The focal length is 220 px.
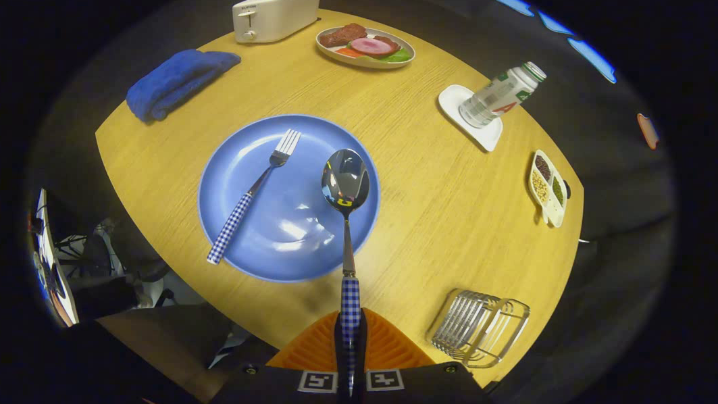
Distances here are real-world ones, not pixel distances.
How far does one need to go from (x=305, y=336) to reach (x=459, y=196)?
29.7 centimetres

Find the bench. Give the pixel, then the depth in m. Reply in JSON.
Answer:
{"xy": [442, 203], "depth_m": 0.299}

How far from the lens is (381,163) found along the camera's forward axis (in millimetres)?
294

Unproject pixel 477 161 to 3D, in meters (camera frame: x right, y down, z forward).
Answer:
(0.204, -0.087, 0.341)

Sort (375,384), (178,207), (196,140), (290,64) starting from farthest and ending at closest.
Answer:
(290,64) > (196,140) > (178,207) > (375,384)

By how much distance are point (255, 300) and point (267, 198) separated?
5.38 inches

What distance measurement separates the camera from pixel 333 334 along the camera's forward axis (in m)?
0.10

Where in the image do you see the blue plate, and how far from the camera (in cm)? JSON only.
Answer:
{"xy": [238, 175], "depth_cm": 23.4}

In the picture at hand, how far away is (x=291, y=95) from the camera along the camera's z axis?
293 mm

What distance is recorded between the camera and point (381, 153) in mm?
298

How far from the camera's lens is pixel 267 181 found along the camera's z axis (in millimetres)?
243

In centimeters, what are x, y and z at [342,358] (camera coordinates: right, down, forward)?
(-0.7, 7.9, 7.4)

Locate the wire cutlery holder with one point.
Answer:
(478, 326)

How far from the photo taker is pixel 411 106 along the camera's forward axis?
1.111ft

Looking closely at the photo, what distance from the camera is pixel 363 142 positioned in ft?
0.97

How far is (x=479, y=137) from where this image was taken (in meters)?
0.35

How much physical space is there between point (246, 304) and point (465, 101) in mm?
509

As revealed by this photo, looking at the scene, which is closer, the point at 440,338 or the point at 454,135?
the point at 440,338

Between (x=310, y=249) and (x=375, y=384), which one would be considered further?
(x=310, y=249)

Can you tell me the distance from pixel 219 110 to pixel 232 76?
10.2 cm
